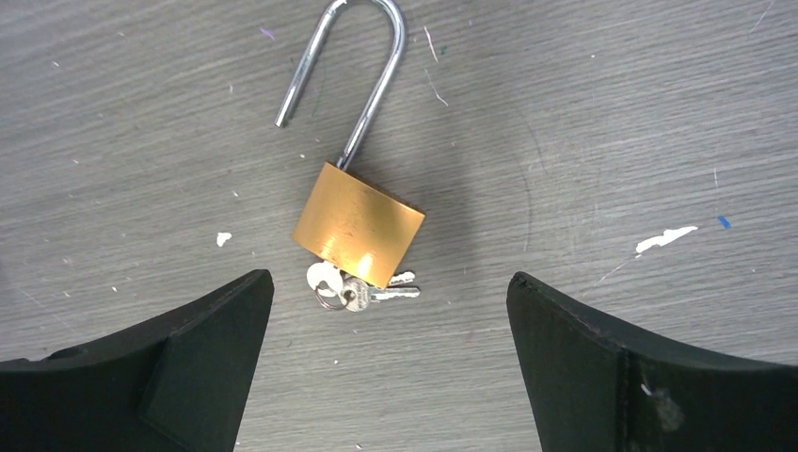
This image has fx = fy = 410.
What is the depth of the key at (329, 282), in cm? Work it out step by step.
True size ≈ 2.1 cm
Endpoints: (310, 266), (340, 291)
Size in pixels = √((340 - 310)² + (291 - 266)²) = 39 px
Distance = focal length × true size / size in pixels = 410 × 2.1 / 39 = 22.1 cm
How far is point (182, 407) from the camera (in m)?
0.089
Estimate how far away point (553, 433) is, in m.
0.107
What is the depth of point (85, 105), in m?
0.225
